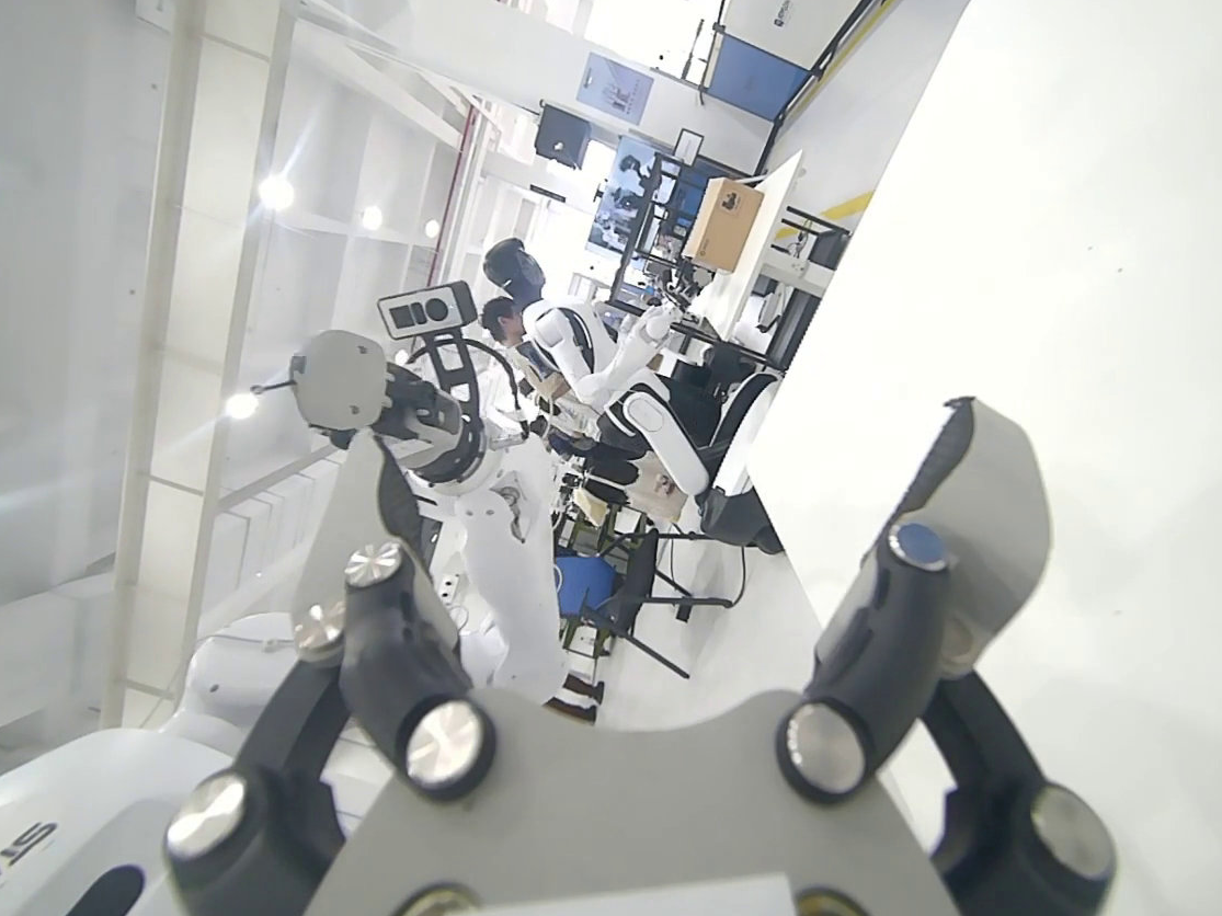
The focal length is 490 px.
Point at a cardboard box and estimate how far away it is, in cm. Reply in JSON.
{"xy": [719, 231], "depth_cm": 189.1}
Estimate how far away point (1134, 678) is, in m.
0.173
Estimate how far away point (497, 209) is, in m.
5.202
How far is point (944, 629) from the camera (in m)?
0.072
